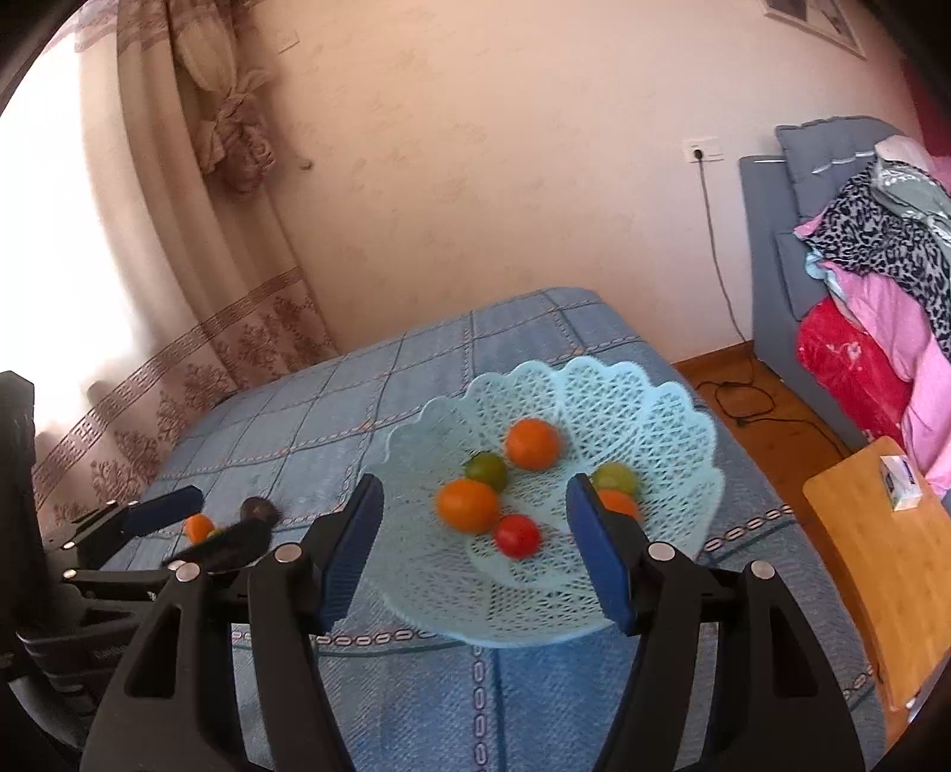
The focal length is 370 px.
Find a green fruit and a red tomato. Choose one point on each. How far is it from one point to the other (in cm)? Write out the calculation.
Green fruit: pixel (487, 467), depth ≈ 24.7 cm
Red tomato: pixel (516, 534), depth ≈ 19.3 cm
Difference in the image plane ≈ 3.1 cm
Depth difference = 24.7 - 19.3 = 5.4 cm
Total distance = √(difference in the image plane² + depth difference²) = √(3.1² + 5.4²) = 6.2 cm
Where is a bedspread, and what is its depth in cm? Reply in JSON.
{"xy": [421, 701], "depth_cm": 14.1}
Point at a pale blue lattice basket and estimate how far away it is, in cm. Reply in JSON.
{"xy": [444, 580], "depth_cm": 18.8}
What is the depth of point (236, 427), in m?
0.527
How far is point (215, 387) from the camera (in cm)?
72.9
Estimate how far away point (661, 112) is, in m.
0.862
